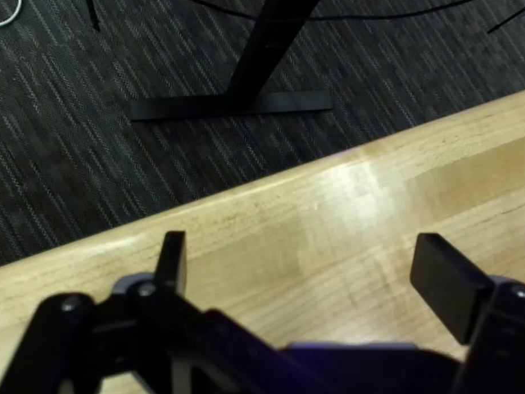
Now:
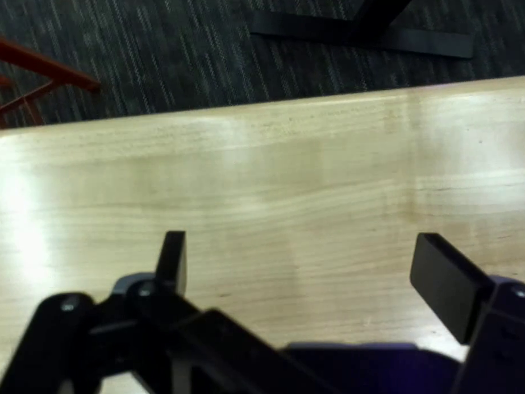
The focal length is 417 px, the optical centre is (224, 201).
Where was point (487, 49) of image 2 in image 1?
[342, 99]
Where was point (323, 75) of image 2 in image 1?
[210, 147]
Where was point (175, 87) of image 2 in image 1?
[63, 189]
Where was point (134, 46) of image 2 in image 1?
[7, 156]
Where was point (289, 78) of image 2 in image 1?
[179, 156]
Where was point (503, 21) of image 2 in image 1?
[347, 74]
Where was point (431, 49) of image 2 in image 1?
[298, 107]
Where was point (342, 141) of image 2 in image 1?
[316, 216]
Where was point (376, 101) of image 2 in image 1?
[338, 166]
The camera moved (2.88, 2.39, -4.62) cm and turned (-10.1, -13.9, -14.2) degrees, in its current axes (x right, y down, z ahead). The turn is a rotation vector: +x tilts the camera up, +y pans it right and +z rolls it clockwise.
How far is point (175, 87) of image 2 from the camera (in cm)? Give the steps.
Match in image 1: (63, 189)
Lens distortion: small
Without the rotation = (63, 189) rotated by (10.1, 13.9, 14.2) degrees = (184, 92)
Disparity in x = 184 - 175 = 9 px, too small to triangulate
Depth ≈ 115.2 cm
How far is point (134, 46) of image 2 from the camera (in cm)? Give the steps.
Match in image 1: (7, 156)
Lens distortion: small
Without the rotation = (7, 156) rotated by (10.1, 13.9, 14.2) degrees = (141, 49)
Disparity in x = 141 - 134 = 7 px, too small to triangulate
Depth ≈ 115.5 cm
